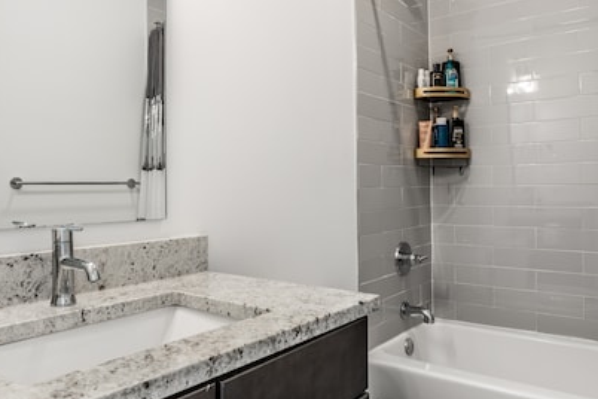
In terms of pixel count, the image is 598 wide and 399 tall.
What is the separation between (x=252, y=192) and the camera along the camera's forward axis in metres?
1.60

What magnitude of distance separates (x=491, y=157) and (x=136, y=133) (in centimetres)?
178

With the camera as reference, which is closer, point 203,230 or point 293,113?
point 203,230

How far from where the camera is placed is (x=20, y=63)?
1115mm

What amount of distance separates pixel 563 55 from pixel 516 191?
2.16 feet

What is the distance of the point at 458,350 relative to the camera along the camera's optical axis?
240 cm

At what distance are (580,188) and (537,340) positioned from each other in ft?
2.36

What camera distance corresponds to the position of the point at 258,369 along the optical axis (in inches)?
31.8

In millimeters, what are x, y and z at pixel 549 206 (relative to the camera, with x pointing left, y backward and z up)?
(-1181, -2287, -30)

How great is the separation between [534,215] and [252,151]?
1.48 meters

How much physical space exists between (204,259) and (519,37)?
186 centimetres

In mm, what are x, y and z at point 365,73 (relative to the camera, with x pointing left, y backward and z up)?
(-278, -2044, 527)

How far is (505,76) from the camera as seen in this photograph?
2.37 metres

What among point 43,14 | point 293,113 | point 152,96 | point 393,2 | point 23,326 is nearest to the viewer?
point 23,326

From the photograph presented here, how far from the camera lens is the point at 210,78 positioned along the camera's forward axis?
1502mm

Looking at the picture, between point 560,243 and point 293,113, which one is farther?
point 560,243

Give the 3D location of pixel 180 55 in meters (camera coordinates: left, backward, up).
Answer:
(0.34, -1.44, 0.42)

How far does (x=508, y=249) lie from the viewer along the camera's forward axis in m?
2.40

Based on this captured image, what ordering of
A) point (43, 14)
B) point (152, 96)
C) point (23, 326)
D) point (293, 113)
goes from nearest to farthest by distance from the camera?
point (23, 326), point (43, 14), point (152, 96), point (293, 113)

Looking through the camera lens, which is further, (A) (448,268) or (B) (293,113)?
(A) (448,268)

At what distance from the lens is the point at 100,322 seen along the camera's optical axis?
3.47 ft

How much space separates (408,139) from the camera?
236cm

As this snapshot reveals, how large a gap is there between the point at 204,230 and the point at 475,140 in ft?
5.22
